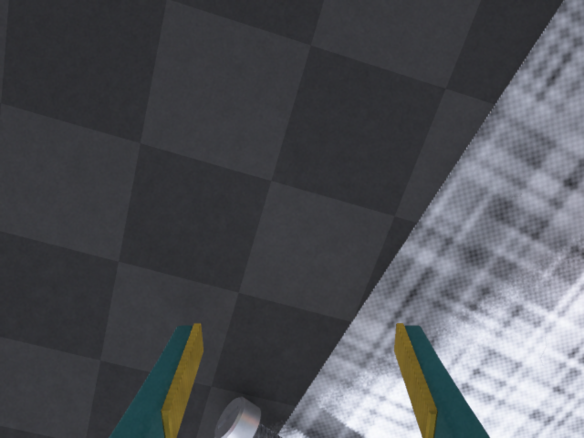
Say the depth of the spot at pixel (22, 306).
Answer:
~138 mm
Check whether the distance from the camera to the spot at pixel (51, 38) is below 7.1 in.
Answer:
Yes
